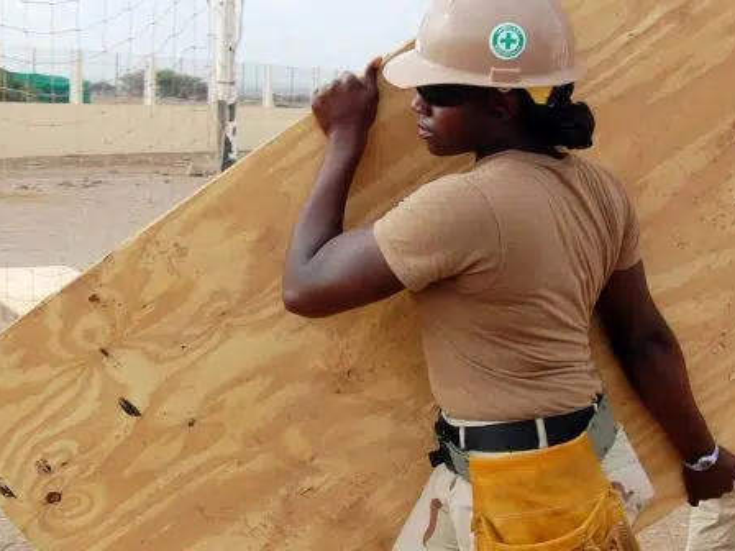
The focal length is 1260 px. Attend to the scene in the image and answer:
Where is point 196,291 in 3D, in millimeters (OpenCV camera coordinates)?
(-325, 30, 2374)

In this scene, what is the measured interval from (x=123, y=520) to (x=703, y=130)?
1407 millimetres

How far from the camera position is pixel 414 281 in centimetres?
193

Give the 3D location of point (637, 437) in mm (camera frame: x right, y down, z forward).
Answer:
(559, 335, 2647)

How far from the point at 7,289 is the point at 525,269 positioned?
742 cm

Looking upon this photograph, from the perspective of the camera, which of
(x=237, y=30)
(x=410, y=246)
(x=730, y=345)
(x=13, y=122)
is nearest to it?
(x=410, y=246)

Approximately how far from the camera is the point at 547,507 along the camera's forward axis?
2061 mm

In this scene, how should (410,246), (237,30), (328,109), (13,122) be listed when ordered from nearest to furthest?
(410,246)
(328,109)
(237,30)
(13,122)

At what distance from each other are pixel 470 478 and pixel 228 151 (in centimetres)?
841

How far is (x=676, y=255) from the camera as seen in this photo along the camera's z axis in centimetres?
265

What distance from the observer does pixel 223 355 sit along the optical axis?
2.41 m

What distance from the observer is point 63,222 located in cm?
1675

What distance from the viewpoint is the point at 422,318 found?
2.14m

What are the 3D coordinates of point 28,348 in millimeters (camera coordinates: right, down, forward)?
(-630, 136, 2312)

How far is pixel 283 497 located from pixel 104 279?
0.57 metres

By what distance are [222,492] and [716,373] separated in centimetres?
108

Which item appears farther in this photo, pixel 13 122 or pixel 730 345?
pixel 13 122

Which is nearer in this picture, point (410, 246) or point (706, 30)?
point (410, 246)

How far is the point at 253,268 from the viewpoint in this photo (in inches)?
93.8

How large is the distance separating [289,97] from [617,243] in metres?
36.0

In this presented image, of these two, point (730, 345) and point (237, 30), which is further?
point (237, 30)

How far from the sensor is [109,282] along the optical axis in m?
2.33

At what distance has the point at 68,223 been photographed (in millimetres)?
16569
